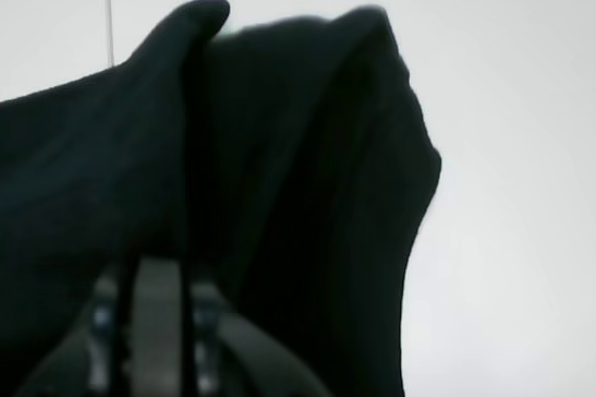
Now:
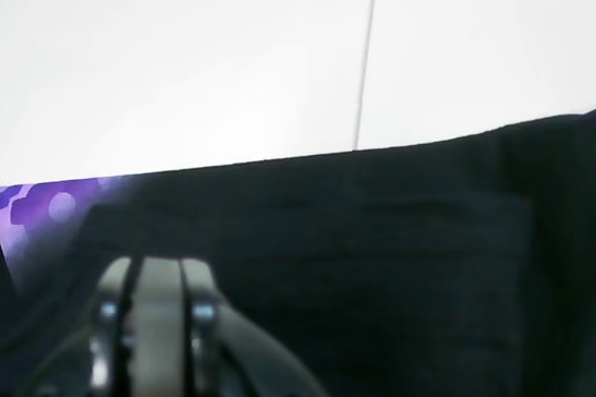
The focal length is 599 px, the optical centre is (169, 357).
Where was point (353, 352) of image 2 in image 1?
[134, 138]
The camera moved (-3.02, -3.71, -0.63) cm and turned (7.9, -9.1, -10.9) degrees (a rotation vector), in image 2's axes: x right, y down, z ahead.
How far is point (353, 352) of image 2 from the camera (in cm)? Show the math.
Match in image 1: (134, 138)
Lens distortion: small
With the camera's turn undone = (134, 138) rotated by (-7.9, 9.1, 10.9) degrees = (262, 232)
Parallax in y = 232 - 352 = -120 px
Pixels from centre = 232 - 357 = -125 px
Depth = (focal length * move down - pixels from centre * move ahead) / parallax = (599 * (-3.71) - (-125) * (-0.63)) / (-120) = (-2222.29 - 78.75) / (-120) = -2301.04 / (-120) = 19.2 cm
